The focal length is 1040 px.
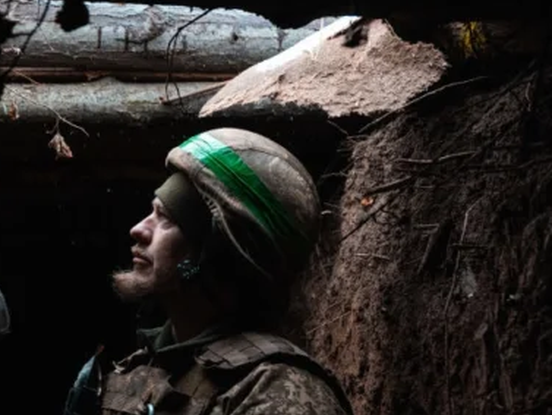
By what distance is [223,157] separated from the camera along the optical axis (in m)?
2.91

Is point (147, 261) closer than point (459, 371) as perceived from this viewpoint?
No

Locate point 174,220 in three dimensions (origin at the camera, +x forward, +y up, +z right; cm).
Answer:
(294, -4, -29)

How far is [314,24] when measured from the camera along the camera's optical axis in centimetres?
401

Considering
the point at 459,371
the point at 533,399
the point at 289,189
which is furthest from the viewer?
the point at 289,189

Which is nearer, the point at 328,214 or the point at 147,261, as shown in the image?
the point at 147,261

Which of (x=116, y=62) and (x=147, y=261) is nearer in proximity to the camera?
(x=147, y=261)

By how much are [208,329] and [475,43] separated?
103cm

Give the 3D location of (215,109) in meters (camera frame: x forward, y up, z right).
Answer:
(3.34, 0.31, -0.19)

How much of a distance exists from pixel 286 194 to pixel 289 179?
0.05 meters

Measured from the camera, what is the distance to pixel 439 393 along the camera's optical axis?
249 cm

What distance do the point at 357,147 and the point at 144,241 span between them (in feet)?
2.81

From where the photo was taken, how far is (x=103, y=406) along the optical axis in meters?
2.87

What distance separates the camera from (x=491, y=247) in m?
2.22

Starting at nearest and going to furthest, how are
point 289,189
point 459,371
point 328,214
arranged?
point 459,371
point 289,189
point 328,214

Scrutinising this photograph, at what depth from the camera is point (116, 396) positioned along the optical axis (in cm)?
284

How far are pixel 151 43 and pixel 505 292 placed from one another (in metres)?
2.04

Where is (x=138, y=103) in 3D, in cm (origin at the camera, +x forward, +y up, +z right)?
(370, 37, -49)

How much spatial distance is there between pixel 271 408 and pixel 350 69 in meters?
1.24

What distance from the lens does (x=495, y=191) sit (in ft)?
7.37

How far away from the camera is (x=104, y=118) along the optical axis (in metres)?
3.68

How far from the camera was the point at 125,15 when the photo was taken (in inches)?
149

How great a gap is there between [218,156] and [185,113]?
2.70 ft
